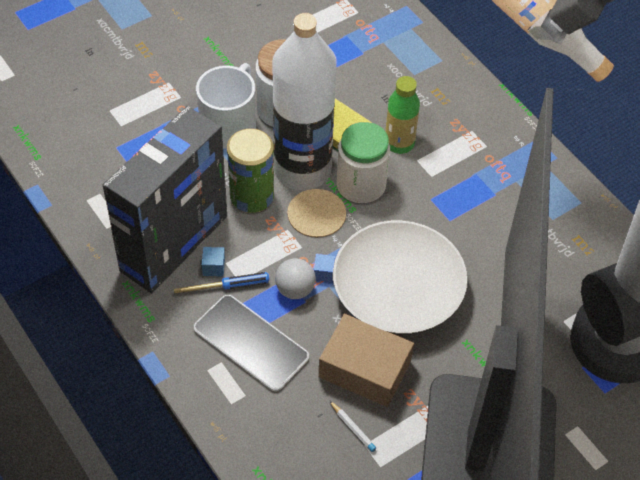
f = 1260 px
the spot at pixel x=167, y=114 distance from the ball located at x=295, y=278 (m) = 0.40
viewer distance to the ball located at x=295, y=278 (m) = 1.74
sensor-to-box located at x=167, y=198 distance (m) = 1.66
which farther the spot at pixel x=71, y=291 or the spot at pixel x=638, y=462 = spot at pixel x=71, y=291
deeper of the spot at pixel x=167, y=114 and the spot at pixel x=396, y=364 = spot at pixel x=167, y=114
